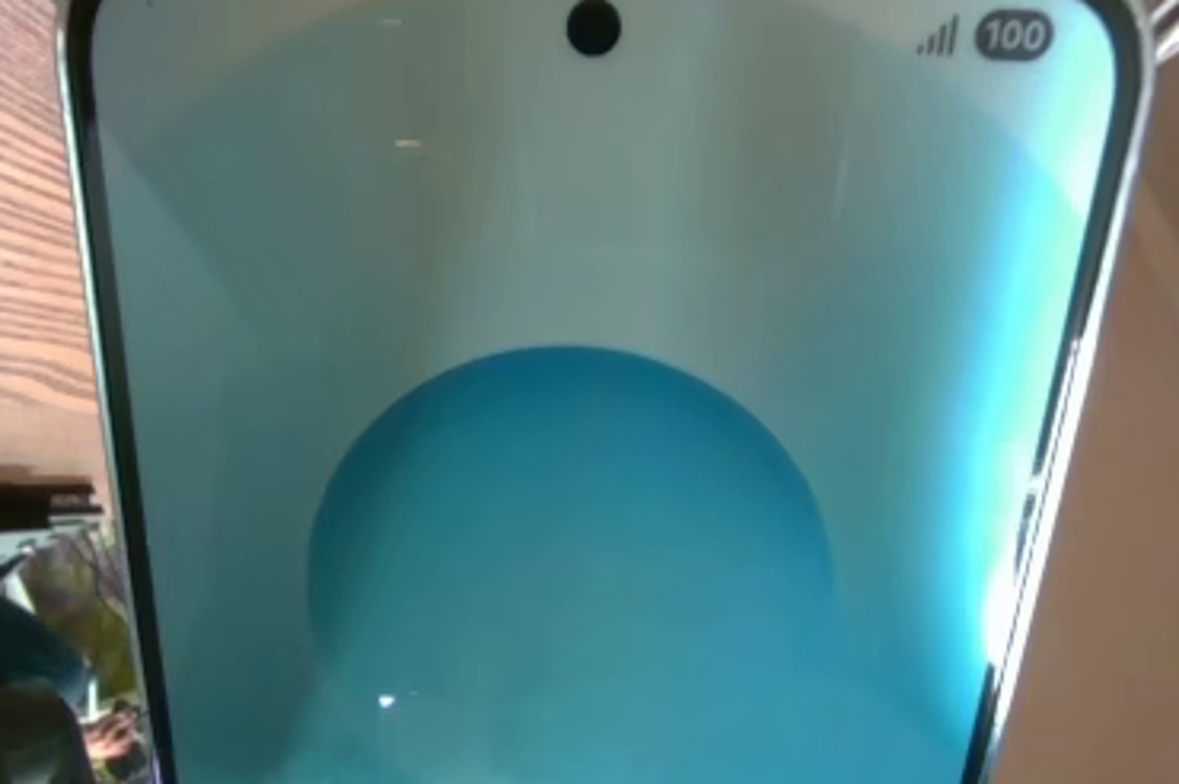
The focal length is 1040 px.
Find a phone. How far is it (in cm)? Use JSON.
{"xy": [600, 231], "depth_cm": 7.0}
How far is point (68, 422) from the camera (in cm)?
48.7
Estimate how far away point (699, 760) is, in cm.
8.4
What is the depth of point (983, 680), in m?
0.081
